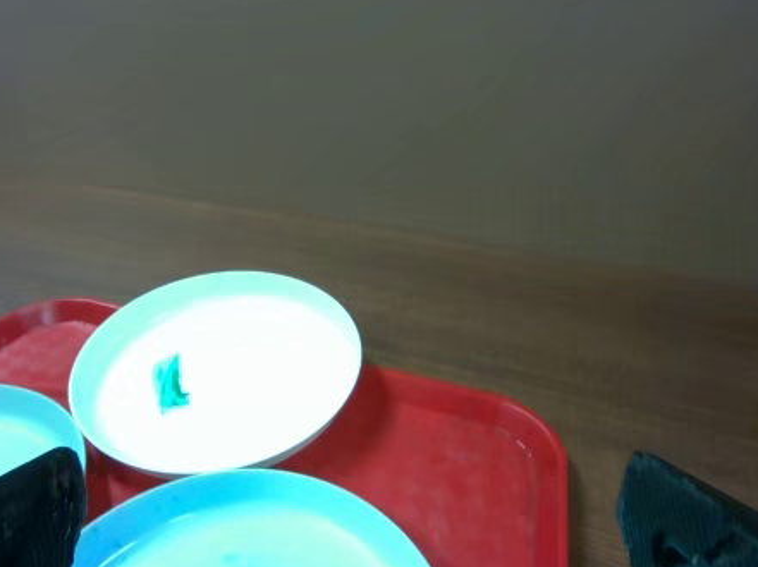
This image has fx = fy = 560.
Tell me how far the end effector's fingertips are from the white plate at pixel column 260, row 334.
[A] 56 centimeters [B] 33 centimeters [C] 94 centimeters [D] 20 centimeters
B

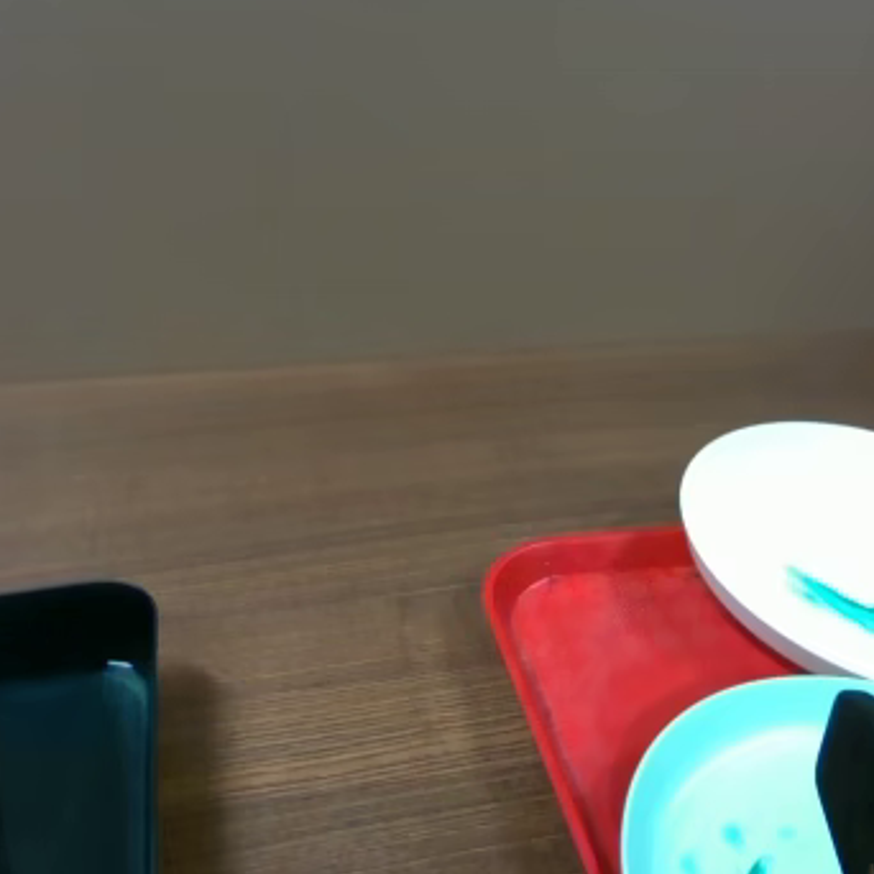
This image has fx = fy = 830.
Tell me how far the end effector's fingertips are from the red tray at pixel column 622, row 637.
[A] 45 centimeters [B] 19 centimeters [C] 12 centimeters [D] 29 centimeters
D

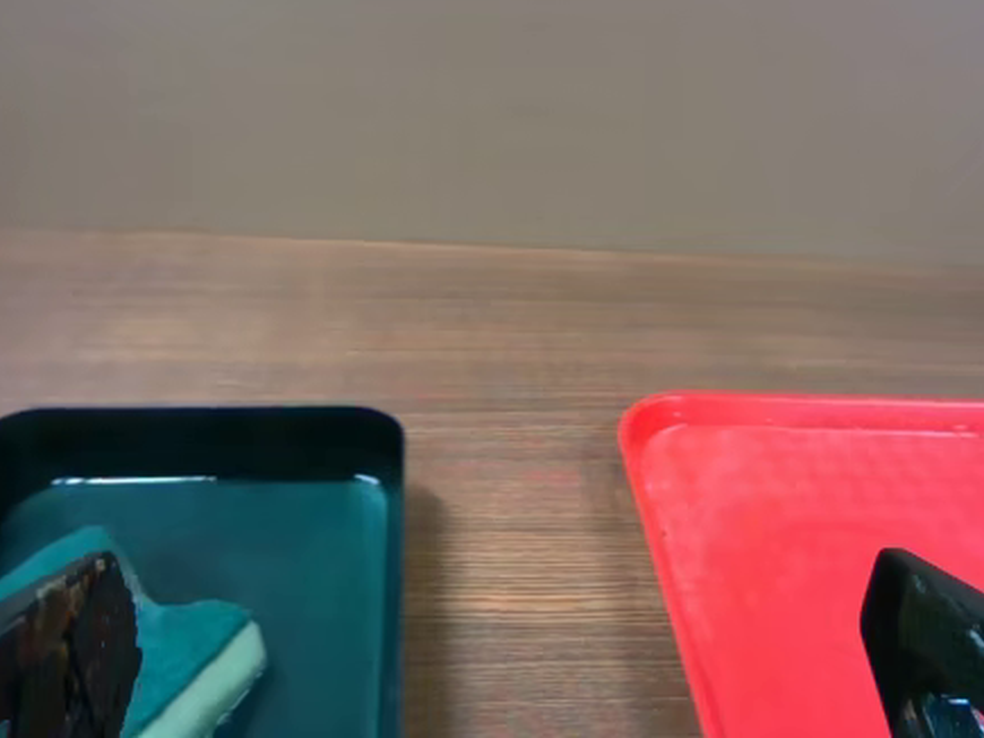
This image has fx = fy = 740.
Tell me how far the end effector's fingertips are from the green sponge.
[A] 19 centimeters [B] 40 centimeters
A

